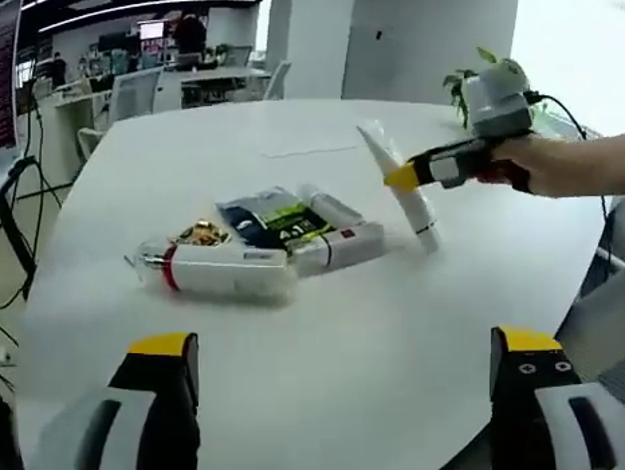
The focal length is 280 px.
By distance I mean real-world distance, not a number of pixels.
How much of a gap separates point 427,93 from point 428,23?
838mm

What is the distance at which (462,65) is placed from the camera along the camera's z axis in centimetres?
214.8

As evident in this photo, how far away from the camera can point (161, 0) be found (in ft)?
11.71

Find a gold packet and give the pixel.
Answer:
(196, 235)

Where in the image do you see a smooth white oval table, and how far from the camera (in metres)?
(314, 324), 0.267 metres

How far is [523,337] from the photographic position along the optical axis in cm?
8.0

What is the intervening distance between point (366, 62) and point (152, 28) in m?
3.83

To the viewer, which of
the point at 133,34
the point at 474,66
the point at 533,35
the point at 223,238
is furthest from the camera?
the point at 133,34

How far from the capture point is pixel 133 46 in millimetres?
3418

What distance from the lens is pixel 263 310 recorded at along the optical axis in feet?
0.90

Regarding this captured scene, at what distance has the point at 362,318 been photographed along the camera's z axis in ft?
0.89

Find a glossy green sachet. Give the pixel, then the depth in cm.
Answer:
(287, 219), 39.3 cm

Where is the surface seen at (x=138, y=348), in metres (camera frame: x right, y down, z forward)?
(-0.066, 0.044, 0.086)

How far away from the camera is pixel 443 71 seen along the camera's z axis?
7.734 ft

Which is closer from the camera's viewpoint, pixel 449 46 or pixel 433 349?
pixel 433 349

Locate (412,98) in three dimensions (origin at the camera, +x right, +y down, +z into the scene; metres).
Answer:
(1.121, -1.544, 2.823)

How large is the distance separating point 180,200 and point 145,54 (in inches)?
151.26

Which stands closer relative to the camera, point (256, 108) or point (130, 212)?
point (130, 212)

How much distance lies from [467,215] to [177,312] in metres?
0.46

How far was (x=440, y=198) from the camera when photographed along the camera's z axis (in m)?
0.48

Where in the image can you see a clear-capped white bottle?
(217, 270)
